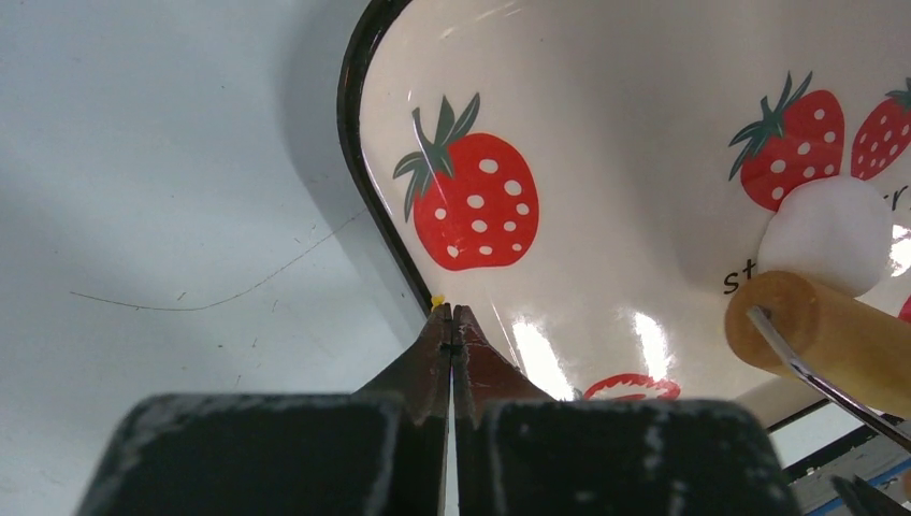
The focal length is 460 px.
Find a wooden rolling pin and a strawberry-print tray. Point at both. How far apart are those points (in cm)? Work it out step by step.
Wooden rolling pin: at (849, 339), depth ≈ 15.8 cm
Strawberry-print tray: at (587, 137), depth ≈ 15.2 cm
Difference in the image plane ≈ 11.4 cm
Depth difference = 15.8 - 15.2 = 0.6 cm
Distance = √(difference in the image plane² + depth difference²) = √(11.4² + 0.6²) = 11.4 cm
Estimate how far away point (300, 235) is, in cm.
15.0
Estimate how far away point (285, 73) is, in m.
0.128
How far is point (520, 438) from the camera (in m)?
0.033
